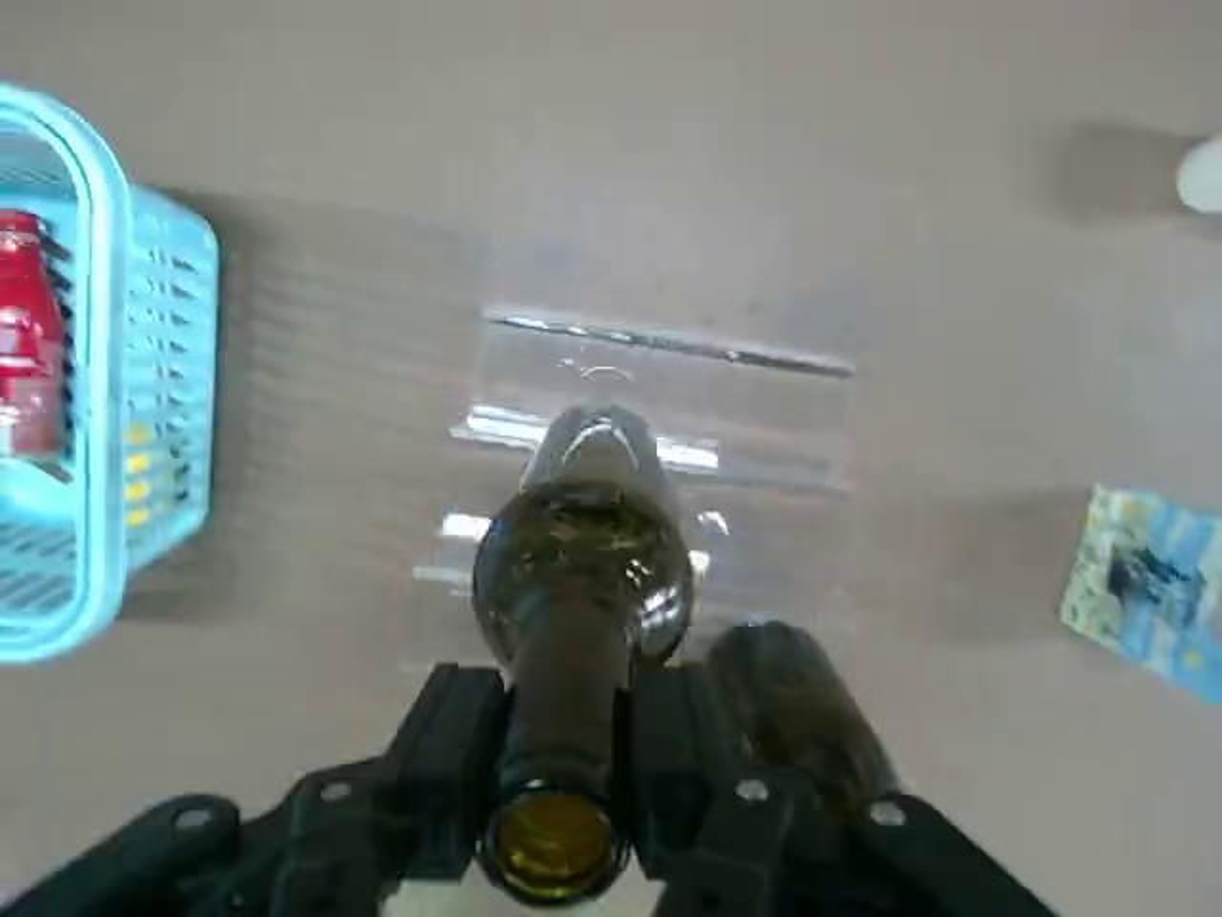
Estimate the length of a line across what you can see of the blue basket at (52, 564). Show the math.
True span ≈ 27.1 cm
Edges: (108, 149), (108, 623)
Apparent span = 623 − 149 = 474 px
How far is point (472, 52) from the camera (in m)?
0.55
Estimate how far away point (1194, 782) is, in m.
0.65
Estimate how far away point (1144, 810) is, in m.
0.65
